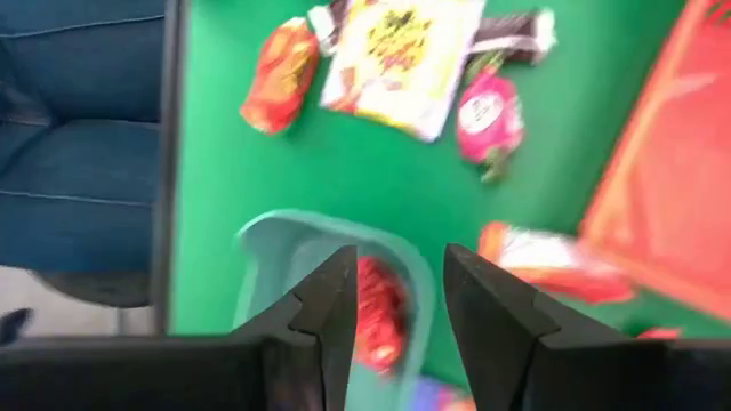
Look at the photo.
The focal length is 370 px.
Q1. Could you check which is nearer to the camera, the spot at x=433, y=388 or the spot at x=185, y=38?
A1. The spot at x=433, y=388.

Q2. At what distance from the camera does the red candy at pixel x=379, y=311 appear? Round it.
A2. 8 inches.

Q3. In this picture, how far from the camera is the spot at x=133, y=63? Round it.
A3. 17 inches.

Q4. Is it more than 20 inches from the camera to the spot at x=288, y=160?
A4. No.

Q5. Say whether the spot at x=173, y=333 is located less than 5.9 inches from the camera that shot this.
A5. No.

